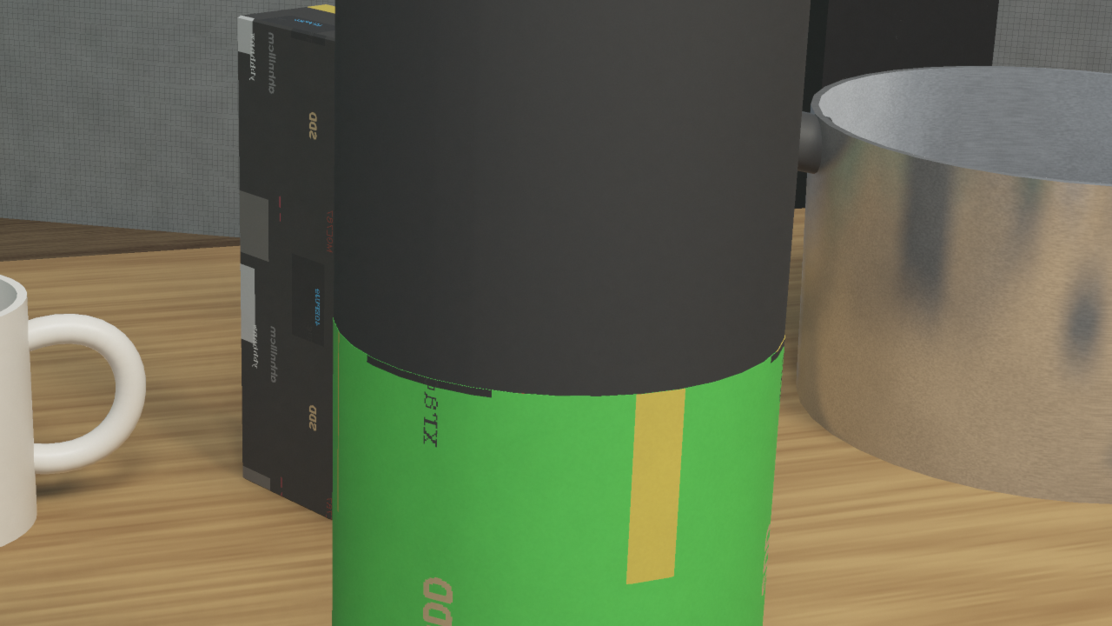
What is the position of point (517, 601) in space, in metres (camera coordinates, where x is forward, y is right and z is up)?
(0.370, -0.007, -0.052)

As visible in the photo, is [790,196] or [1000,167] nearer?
[790,196]

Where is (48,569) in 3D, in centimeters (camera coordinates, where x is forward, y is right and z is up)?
(63.4, -15.8, -8.0)

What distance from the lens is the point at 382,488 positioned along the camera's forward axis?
0.378m

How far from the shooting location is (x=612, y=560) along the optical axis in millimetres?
369

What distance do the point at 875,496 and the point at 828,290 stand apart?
8.6 centimetres

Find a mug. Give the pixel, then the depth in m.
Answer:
[18,402], 0.644 m

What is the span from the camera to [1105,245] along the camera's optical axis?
2.240 feet

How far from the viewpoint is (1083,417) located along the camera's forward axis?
0.704 m

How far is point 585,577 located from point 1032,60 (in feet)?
9.926

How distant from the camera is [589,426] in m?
0.360

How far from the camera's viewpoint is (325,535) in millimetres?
666

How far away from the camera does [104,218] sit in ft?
11.812

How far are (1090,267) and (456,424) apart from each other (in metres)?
0.380

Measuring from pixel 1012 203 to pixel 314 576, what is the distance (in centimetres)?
26.3

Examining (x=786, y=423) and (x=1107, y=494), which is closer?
(x=1107, y=494)

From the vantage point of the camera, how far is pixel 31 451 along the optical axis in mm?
660

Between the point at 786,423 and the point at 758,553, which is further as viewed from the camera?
the point at 786,423
